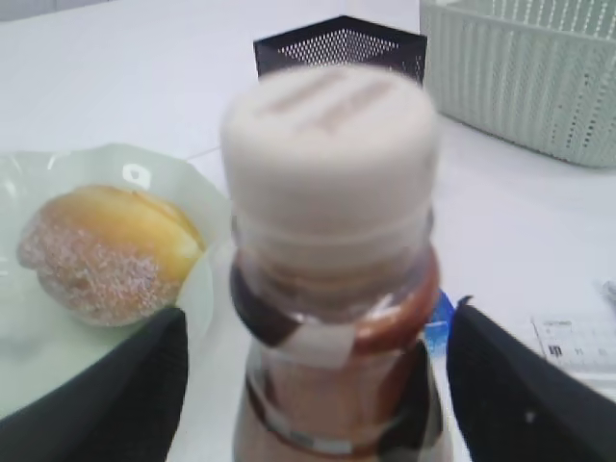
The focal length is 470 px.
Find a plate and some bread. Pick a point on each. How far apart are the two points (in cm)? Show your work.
Plate: pixel (48, 346), depth ≈ 24.3 cm
Bread: pixel (112, 250), depth ≈ 20.8 cm
Offset across the image ≈ 7.0 cm
Depth offset = 24.3 - 20.8 = 3.5 cm
Distance = √(offset across the image² + depth offset²) = √(7.0² + 3.5²) = 7.8 cm
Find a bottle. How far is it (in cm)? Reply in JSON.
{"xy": [341, 321], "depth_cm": 7.3}
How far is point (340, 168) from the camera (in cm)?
6.2
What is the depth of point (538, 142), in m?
0.357
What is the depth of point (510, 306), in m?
0.248
